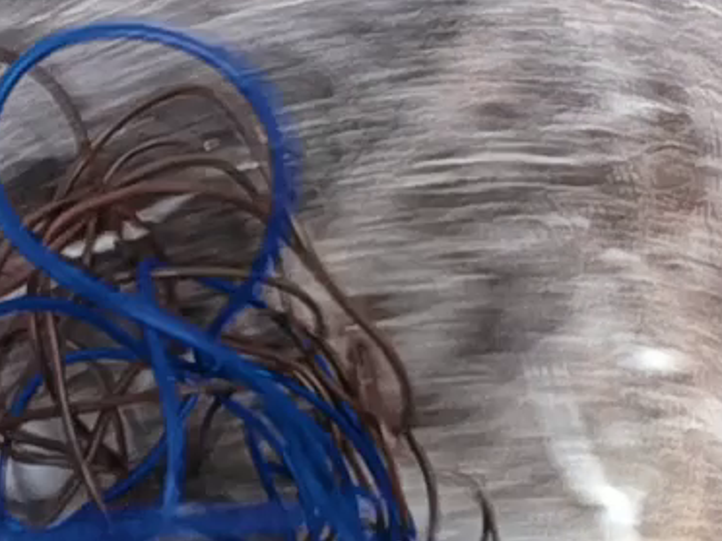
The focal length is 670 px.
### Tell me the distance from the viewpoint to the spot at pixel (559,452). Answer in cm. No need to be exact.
Approx. 16 centimetres

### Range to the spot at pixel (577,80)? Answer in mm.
Approx. 192 millimetres

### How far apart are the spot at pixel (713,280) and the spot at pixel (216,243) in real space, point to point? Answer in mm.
Approx. 150 millimetres

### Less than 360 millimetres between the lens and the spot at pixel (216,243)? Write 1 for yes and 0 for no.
1

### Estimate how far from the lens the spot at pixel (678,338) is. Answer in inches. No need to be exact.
Approx. 7 inches

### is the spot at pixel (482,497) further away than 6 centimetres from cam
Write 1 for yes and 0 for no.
1

